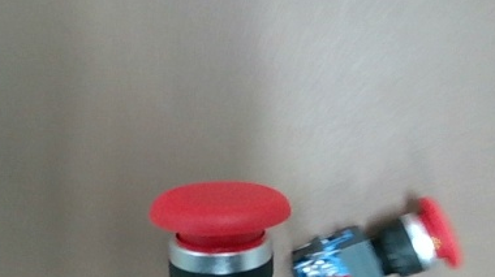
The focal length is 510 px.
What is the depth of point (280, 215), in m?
0.138
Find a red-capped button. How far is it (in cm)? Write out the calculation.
Pixel: (431, 216)
Edges: (424, 198), (456, 266)
Size in the image = √((456 − 424)² + (266 − 198)²) = 75 px
Real size ≈ 3.5 cm
Depth = focal length × real size / size in the image = 510 × 3.5 / 75 = 23.8 cm
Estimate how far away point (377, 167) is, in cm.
26.2
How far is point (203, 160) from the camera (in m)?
0.262
